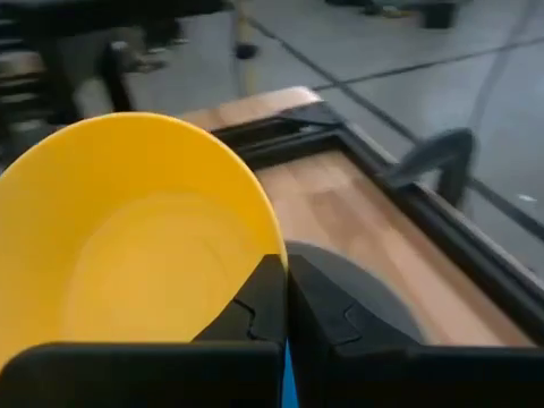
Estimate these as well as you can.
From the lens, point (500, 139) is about 79.4 inches away.
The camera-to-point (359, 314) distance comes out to 2.8 inches.
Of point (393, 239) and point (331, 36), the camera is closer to point (393, 239).
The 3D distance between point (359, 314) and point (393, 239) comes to 9.4 inches.
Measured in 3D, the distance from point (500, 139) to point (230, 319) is 91.7 inches.
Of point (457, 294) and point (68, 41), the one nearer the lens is point (457, 294).
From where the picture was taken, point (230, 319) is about 2.6 inches away.
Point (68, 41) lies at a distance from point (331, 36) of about 135.1 inches.
